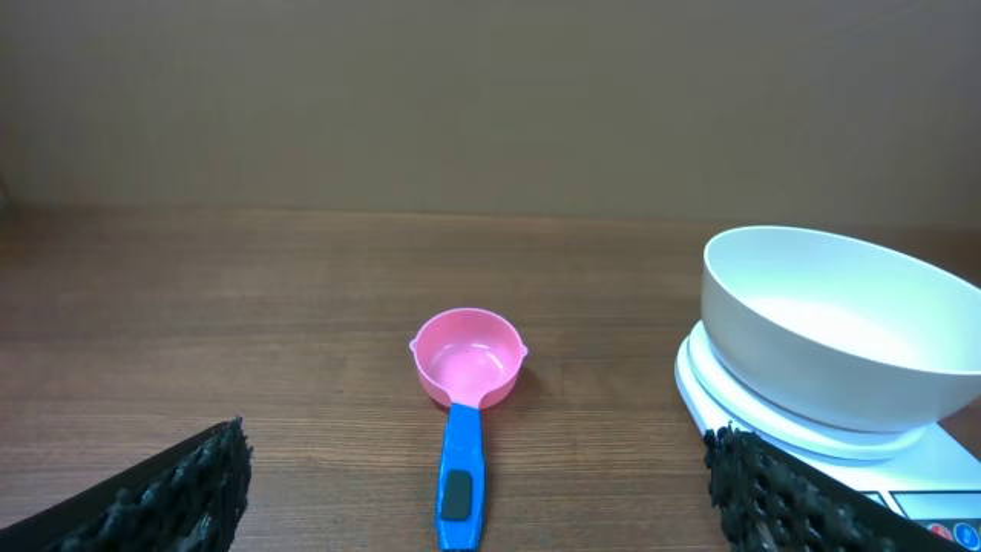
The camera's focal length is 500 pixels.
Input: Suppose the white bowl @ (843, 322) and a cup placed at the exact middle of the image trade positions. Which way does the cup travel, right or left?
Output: right
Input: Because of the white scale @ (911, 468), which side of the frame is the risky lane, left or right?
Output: right
